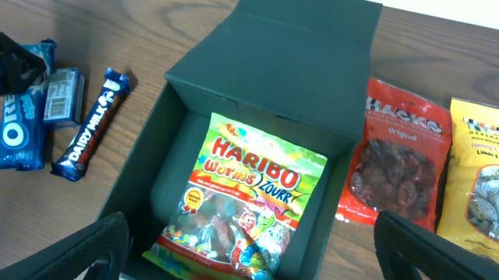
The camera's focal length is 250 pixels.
The TCP must translate sideways to align with the dark blue packet located at column 70, row 167, by 8.3 in left.
In the wrist camera view, aligning the jaws with the box located at column 274, row 72 takes a move of 1.1 in right and 0.8 in up.
Projected onto the approach axis, the distance from the fingertips to the box located at column 274, row 72 comes to 8.4 in.
The fingertips would draw even with the yellow packet located at column 468, row 225 after a forward move of 4.7 in.
From the hand's current position, the yellow packet located at column 468, row 225 is to the right.
The range from the camera to the dark blue packet located at column 70, row 167 is 11.8 in.
